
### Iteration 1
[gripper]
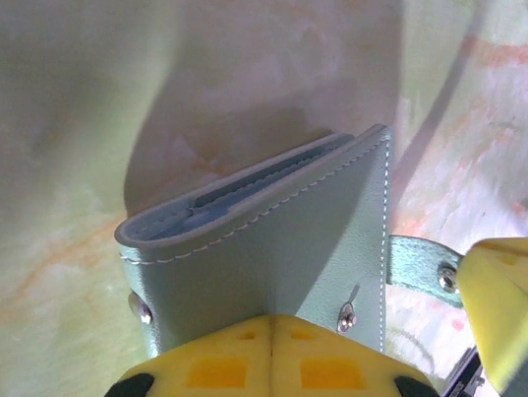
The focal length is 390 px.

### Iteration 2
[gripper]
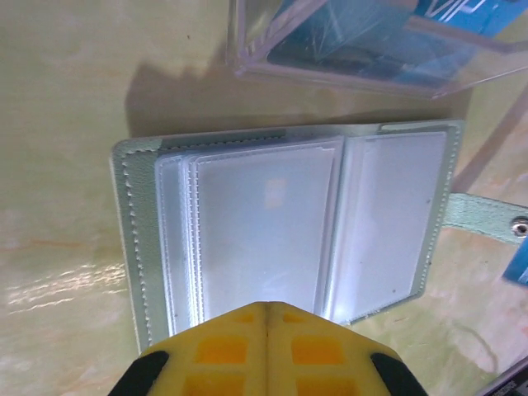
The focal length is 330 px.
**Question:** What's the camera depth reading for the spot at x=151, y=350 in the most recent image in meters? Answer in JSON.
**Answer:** {"result_m": 0.07}


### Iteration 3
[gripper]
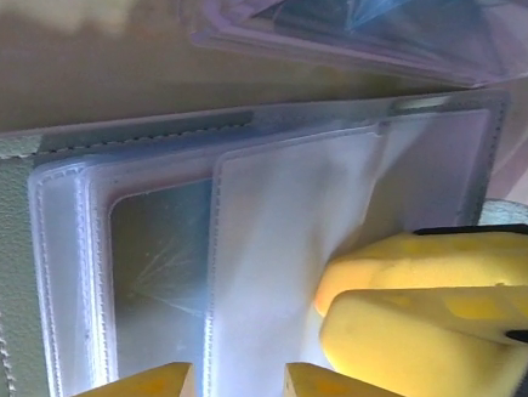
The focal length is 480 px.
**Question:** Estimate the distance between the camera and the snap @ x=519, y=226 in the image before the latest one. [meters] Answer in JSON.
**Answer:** {"result_m": 0.17}


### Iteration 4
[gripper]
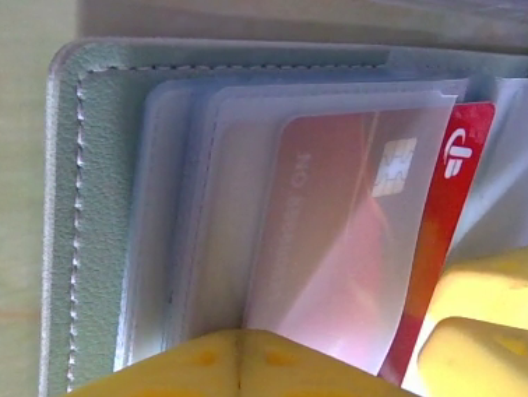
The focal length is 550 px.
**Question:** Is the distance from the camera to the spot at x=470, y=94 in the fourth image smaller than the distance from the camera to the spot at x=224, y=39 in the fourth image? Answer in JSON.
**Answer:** {"result": false}

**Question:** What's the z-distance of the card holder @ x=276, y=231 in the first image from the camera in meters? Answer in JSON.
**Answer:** {"result_m": 0.08}

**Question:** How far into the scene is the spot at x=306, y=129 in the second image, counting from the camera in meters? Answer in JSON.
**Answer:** {"result_m": 0.12}

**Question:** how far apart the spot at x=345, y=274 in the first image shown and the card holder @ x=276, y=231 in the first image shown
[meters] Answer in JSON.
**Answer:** {"result_m": 0.04}

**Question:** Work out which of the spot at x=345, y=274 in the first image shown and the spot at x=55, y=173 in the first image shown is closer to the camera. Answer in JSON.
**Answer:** {"result": "spot at x=55, y=173 in the first image shown"}

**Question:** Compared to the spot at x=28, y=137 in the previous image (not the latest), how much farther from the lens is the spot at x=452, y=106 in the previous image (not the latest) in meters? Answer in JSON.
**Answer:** {"result_m": 0.07}

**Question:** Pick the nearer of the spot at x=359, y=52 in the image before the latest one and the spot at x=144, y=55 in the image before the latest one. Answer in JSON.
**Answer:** {"result": "spot at x=144, y=55 in the image before the latest one"}

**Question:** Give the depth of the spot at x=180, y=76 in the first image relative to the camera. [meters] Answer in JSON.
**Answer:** {"result_m": 0.07}

